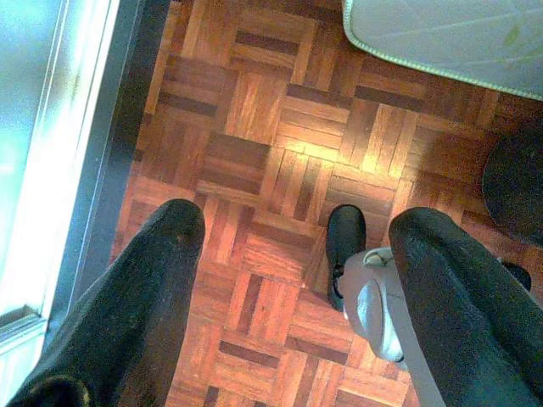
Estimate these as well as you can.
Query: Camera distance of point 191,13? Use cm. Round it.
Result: About 65 cm.
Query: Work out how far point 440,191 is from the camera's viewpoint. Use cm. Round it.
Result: Looks like 62 cm.
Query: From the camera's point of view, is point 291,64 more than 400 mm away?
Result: yes
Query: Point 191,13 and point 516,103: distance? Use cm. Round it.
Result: The distance is about 62 cm.
